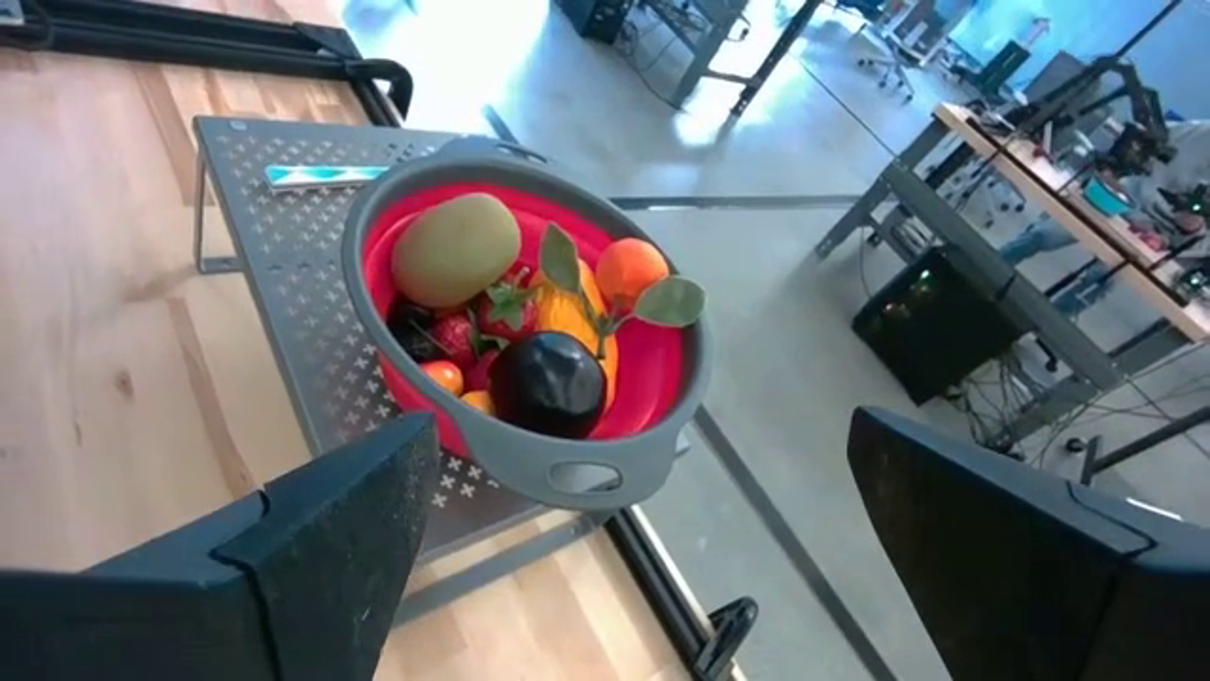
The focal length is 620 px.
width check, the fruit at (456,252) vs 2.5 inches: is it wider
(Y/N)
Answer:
N
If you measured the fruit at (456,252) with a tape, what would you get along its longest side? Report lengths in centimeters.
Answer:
7.0 centimeters
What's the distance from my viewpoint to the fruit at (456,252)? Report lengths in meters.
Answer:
0.314 meters
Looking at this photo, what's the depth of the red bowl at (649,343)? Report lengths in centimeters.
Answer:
36.0 centimeters
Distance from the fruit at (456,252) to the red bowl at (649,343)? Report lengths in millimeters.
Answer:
120 millimeters
